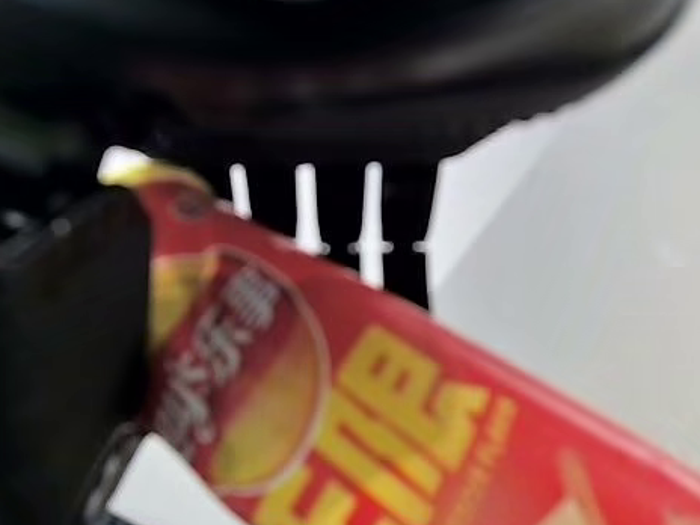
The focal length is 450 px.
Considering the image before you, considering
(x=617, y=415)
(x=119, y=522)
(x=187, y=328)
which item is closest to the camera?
(x=187, y=328)

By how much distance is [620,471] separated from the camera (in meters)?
0.064

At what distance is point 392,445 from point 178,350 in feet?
0.124

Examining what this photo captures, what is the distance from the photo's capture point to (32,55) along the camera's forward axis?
54mm

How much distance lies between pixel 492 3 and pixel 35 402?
76mm

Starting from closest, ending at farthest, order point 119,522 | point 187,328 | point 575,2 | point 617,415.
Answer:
point 575,2, point 187,328, point 617,415, point 119,522

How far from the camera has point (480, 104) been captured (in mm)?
64

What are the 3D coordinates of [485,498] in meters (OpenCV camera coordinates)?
(0.019, 0.033, 0.066)

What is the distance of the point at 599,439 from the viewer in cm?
6.6

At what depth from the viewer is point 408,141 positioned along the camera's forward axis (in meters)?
0.072

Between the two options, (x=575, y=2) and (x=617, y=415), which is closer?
(x=575, y=2)

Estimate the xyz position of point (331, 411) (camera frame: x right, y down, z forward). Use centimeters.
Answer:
(-0.3, 2.3, 6.9)

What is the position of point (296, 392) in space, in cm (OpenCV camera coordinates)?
(-0.8, 2.0, 7.1)

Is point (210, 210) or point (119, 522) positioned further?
point (119, 522)

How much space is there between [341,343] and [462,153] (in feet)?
0.129

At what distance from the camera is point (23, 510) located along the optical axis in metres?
0.062

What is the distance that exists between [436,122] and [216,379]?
5.3 centimetres

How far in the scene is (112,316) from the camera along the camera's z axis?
0.066 m

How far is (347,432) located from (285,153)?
0.147 feet

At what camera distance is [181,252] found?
0.077 m

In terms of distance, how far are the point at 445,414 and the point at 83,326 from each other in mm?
53

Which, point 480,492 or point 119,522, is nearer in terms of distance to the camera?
point 480,492

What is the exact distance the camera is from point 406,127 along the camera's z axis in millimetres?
68
